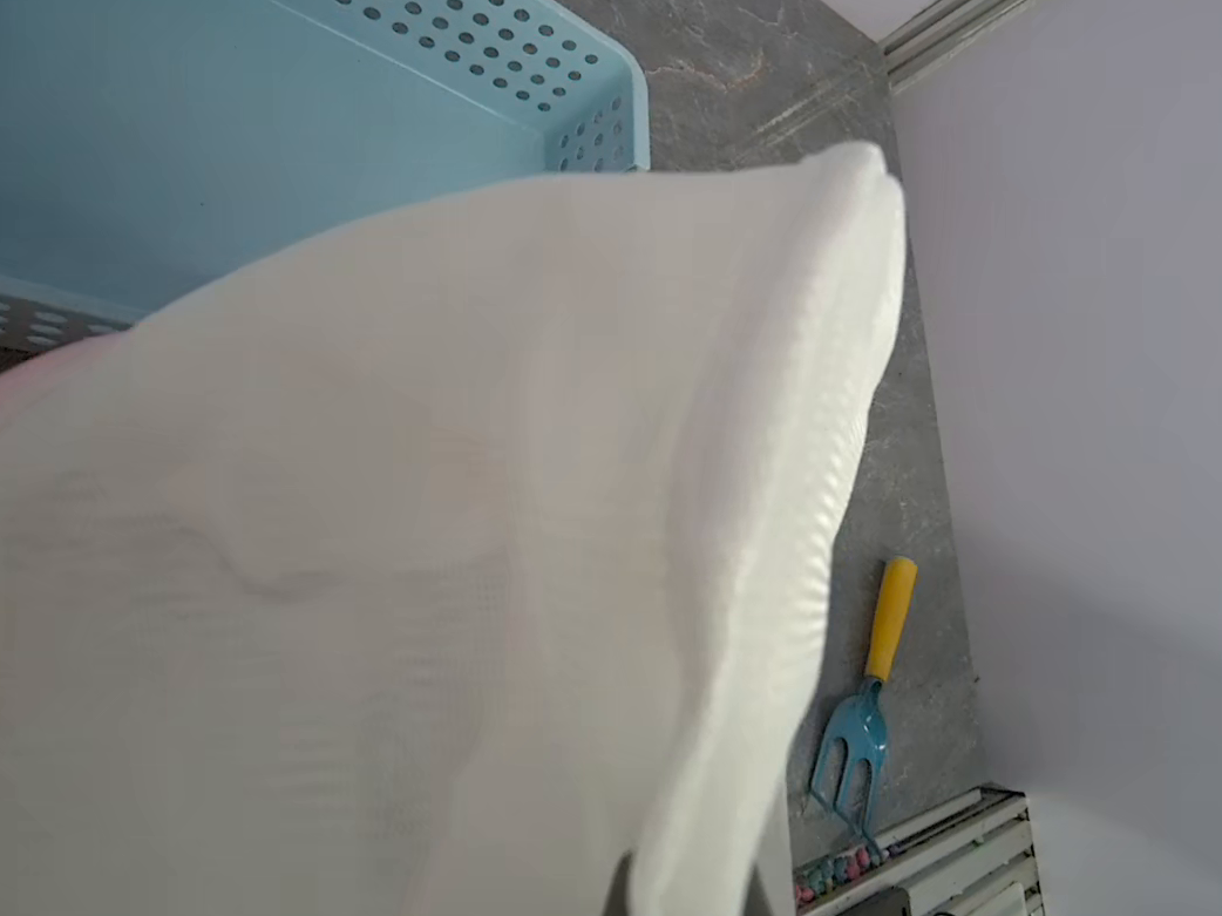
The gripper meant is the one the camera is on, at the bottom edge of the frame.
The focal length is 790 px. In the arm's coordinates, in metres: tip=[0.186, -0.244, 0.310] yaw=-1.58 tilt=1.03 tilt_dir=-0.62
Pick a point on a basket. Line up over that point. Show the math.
Basket: pixel (167, 55)
Going straight down, the gripper lands at: (130, 774)
Gap right in the picture ≈ -0.037 m, ignoring height (the point only appears right of the landing spot because of the viewpoint)
Gap up in the picture ≈ 0.282 m
Picture right, in the arm's axes = (cos(yaw), sin(yaw)) = (cos(-1.58), sin(-1.58)) = (-0.009, -1.000)
Picture up, in the arm's axes = (-sin(yaw), cos(yaw)) = (1.000, -0.009)
Move = gap right × picture right + gap up × picture up = -0.037 × (-0.009, -1.000) + 0.282 × (1.000, -0.009) = (0.282, 0.034) m
Goal = tip + move = (0.186, -0.244) + (0.282, 0.034) = (0.468, -0.210) m
Distance to move = √(0.282² + 0.034²) = 0.284 m
Already lined up (within 0.02 m)? 0.284 ≥ 0.02, so no
